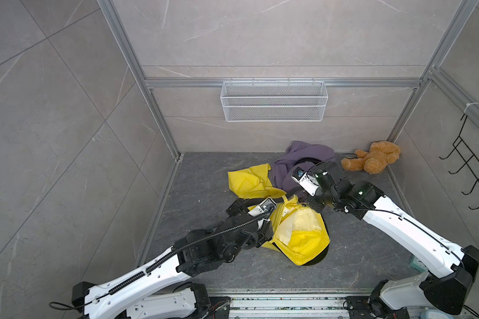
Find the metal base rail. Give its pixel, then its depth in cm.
(254, 314), 74.3 cm
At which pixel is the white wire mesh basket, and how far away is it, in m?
(238, 104), 0.954 m
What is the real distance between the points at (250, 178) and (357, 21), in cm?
75.3
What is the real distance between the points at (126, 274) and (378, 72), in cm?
108.6
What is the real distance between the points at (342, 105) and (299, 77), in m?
0.256
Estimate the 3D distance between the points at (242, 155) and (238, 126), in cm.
17.6
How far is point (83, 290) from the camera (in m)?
0.416
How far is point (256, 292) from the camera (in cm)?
80.6
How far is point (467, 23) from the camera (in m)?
0.755
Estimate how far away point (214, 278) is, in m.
0.820
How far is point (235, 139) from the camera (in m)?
1.205
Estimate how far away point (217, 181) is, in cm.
110.8
